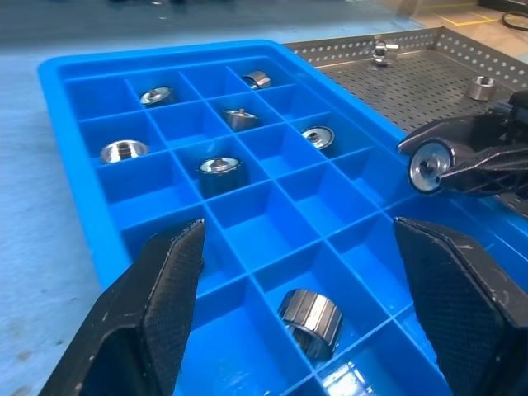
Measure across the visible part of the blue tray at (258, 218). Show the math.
True size ≈ 25.6 cm
Edges: (81, 218), (514, 218)
Size in pixels = 514 − 81 = 433 px
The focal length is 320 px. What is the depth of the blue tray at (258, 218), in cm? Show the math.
Distance from the camera = focal length × true size / size in pixels = 320 × 25.6 / 433 = 18.9 cm
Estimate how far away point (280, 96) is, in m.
0.327
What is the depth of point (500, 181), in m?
0.175
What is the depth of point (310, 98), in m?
0.317
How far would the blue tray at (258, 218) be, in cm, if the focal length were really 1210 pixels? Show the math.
Distance from the camera = focal length × true size / size in pixels = 1210 × 25.6 / 433 = 71.5 cm
